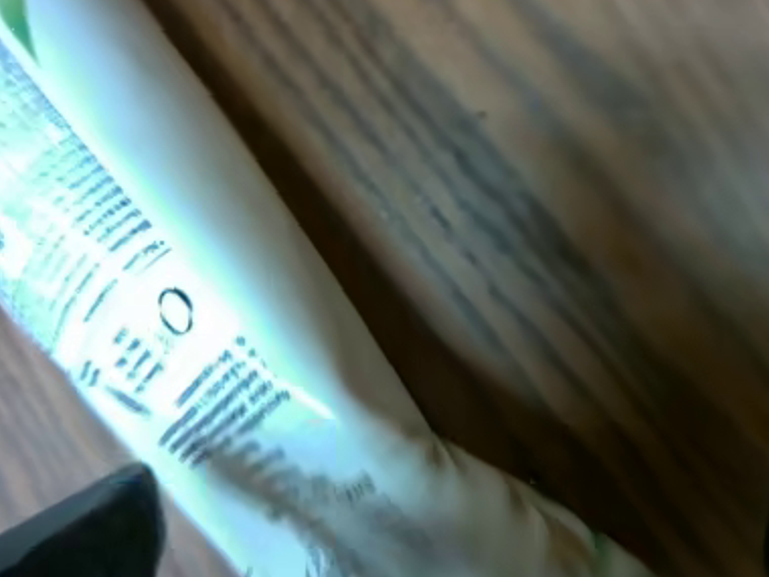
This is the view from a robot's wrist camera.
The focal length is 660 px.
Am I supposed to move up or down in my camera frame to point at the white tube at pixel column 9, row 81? Up
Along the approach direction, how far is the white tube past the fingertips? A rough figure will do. 29mm
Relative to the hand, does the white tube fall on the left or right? Left
